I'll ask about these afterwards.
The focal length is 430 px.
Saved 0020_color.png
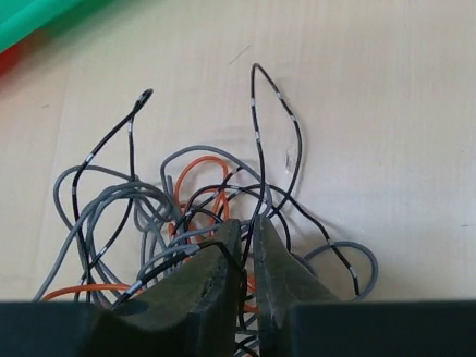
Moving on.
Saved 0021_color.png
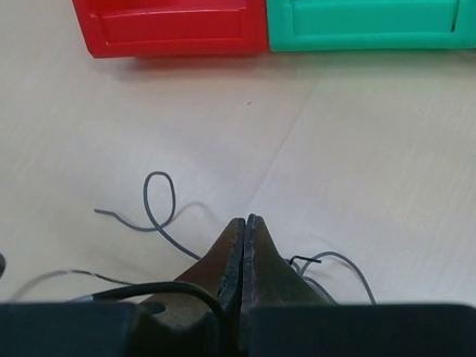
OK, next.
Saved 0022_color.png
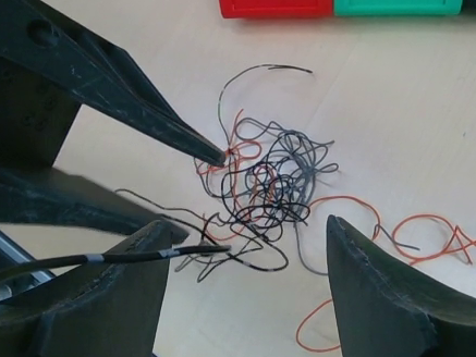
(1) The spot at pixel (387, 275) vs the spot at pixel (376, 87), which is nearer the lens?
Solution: The spot at pixel (387, 275)
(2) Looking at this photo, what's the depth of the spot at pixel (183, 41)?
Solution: Approx. 19.6 inches
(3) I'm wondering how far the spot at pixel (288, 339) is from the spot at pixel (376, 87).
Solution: Approx. 10.2 inches
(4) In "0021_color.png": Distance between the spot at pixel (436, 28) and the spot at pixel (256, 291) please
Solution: Approx. 8.4 inches
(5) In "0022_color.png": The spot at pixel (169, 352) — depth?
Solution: Approx. 16.4 inches
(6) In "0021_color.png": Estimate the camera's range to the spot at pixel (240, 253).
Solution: Approx. 4.2 inches
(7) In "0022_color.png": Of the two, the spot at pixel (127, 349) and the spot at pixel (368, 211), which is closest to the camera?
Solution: The spot at pixel (127, 349)
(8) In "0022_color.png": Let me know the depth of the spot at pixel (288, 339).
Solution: Approx. 15.4 inches
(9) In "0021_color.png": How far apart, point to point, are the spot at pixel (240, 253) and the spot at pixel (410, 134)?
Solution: Approx. 7.2 inches
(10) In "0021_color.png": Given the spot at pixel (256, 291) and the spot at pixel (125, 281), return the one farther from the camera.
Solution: The spot at pixel (125, 281)
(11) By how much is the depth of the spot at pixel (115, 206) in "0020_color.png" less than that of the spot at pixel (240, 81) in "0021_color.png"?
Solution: 2.9 inches
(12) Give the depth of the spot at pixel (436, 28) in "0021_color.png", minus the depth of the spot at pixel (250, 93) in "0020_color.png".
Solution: 1.6 inches
